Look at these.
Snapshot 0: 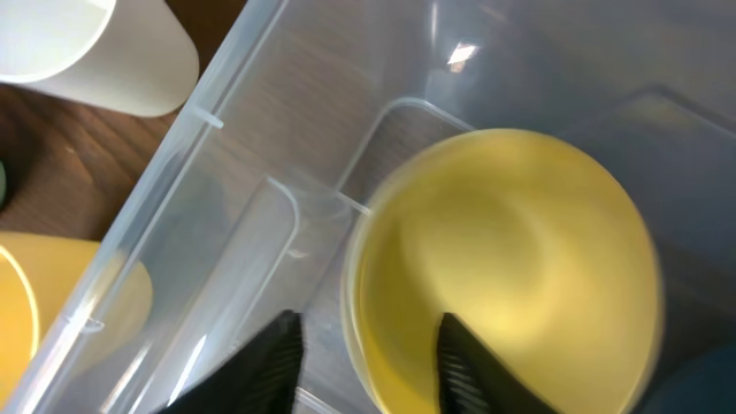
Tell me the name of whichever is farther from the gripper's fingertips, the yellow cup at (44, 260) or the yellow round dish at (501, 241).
yellow cup
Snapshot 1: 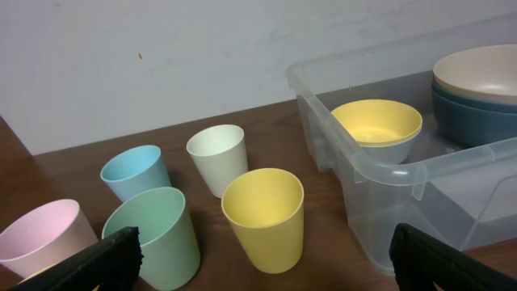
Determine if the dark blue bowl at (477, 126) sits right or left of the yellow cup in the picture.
right
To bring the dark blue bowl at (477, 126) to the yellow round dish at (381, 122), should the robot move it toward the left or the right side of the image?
left
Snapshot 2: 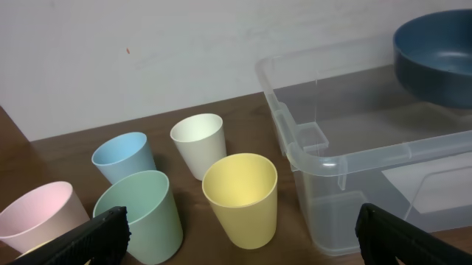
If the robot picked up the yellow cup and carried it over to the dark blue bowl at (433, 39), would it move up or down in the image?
up
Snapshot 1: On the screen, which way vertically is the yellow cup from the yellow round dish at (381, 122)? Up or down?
down
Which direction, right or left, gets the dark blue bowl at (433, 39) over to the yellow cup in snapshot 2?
left
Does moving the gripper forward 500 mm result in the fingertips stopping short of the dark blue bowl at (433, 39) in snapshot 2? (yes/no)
No
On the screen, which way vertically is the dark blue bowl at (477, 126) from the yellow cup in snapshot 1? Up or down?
up
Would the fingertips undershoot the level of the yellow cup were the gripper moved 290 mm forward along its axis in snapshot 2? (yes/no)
No
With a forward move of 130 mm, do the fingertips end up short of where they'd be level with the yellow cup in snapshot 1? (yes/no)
Yes
